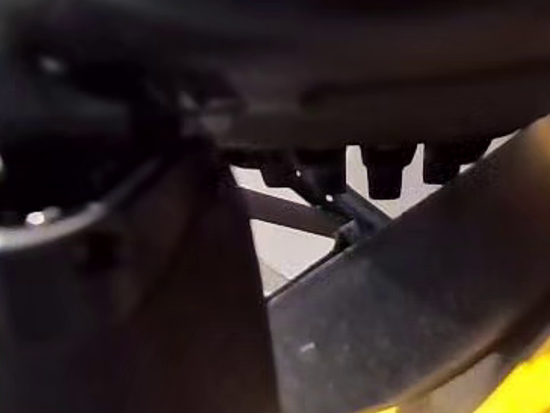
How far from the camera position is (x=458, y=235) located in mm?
119

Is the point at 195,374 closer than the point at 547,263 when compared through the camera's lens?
Yes

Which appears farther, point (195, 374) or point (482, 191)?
point (482, 191)

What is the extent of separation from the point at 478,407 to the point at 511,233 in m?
0.048

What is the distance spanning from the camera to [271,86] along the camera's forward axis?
0.190 feet

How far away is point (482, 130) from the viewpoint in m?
0.069

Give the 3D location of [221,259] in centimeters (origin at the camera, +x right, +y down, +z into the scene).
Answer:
(-0.8, 0.8, 6.9)

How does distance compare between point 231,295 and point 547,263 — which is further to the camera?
point 547,263

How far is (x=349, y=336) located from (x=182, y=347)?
74 millimetres

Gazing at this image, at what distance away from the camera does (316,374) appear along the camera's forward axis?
0.422ft

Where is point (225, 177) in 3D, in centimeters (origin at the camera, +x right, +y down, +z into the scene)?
(-0.7, -0.4, 7.0)

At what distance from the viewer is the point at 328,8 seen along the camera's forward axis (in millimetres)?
53

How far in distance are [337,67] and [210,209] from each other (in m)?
0.027

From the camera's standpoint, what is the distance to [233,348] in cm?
6.9

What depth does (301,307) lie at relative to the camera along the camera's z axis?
0.133 meters

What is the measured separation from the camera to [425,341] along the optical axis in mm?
122

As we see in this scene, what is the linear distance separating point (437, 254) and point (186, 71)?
8.7cm

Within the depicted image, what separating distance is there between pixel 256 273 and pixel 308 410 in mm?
75

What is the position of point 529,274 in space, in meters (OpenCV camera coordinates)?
(0.069, 0.019, 0.119)

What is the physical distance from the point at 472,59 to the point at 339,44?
1.6 centimetres

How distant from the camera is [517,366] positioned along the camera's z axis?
113 mm
